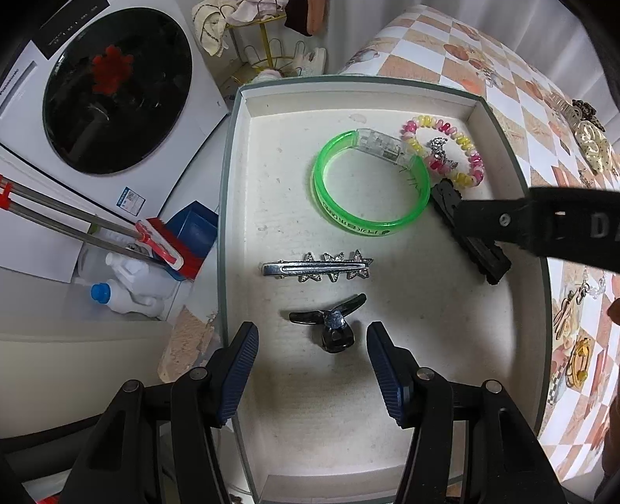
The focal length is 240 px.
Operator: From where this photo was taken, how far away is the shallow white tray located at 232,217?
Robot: 13.4 centimeters
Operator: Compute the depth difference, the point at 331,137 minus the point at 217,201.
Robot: -62.8 centimeters
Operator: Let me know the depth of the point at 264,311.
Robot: 14.1 centimeters
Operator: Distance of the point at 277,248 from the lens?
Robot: 14.9 centimeters
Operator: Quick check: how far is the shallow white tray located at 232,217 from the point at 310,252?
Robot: 5.2 centimeters
